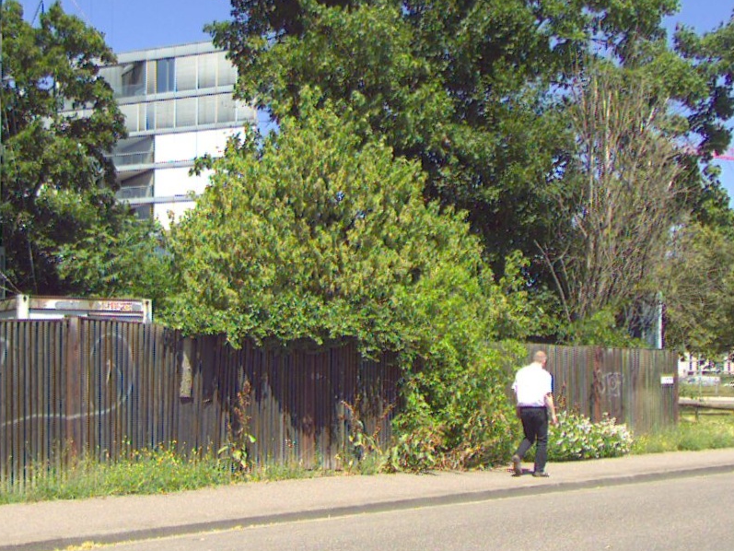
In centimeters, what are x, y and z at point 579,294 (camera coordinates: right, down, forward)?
(466, 45, 2191)

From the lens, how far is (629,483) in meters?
13.4

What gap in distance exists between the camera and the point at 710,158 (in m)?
27.2

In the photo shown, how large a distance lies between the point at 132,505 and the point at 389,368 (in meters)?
6.49

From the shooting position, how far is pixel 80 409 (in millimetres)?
10564

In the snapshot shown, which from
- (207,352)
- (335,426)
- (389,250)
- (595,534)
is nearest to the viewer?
(595,534)

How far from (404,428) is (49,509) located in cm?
623

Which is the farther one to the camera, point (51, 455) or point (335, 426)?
point (335, 426)

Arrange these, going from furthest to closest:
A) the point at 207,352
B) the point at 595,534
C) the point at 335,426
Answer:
the point at 335,426, the point at 207,352, the point at 595,534

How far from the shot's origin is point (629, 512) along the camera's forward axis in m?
10.5

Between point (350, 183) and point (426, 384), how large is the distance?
433 cm

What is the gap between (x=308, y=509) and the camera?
9.80 metres

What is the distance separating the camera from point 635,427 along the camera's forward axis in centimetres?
2012

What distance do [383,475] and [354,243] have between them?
18.4ft

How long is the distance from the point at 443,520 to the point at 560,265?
44.1ft

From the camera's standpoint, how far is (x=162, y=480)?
1061 centimetres

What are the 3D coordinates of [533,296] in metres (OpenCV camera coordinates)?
(3.55, 0.48, 21.14)

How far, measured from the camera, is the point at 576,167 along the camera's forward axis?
73.5 ft

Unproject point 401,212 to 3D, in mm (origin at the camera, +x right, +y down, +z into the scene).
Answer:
(576, -1136, 17952)

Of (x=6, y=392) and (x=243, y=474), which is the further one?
(x=243, y=474)

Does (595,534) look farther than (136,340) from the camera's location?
No

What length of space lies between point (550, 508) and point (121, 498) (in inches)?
190

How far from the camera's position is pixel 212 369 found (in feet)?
39.9
